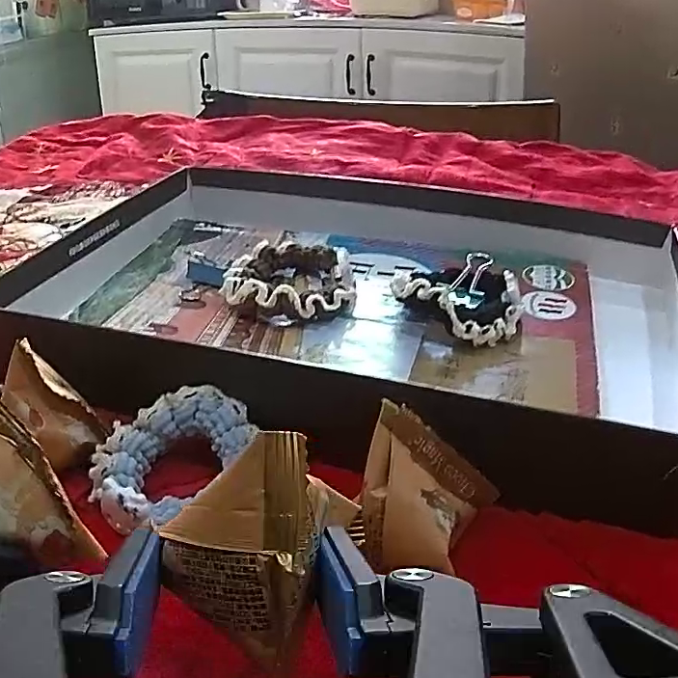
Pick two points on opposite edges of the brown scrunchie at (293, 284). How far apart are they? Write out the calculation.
Physical size ≈ 6.9 cm
Opposite edges: (220, 288), (352, 276)
Size in the image = √((352 − 220)² + (288 − 276)²) = 133 px
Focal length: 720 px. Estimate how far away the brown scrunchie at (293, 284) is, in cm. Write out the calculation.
Distance = focal length × physical size ÷ size in the image = 720 × 6.9 ÷ 133 = 37.4 cm
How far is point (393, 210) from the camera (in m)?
0.425
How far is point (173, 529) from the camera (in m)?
0.134
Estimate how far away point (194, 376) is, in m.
0.274
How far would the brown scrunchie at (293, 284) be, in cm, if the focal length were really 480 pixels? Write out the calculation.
Distance = focal length × physical size ÷ size in the image = 480 × 6.9 ÷ 133 = 24.9 cm
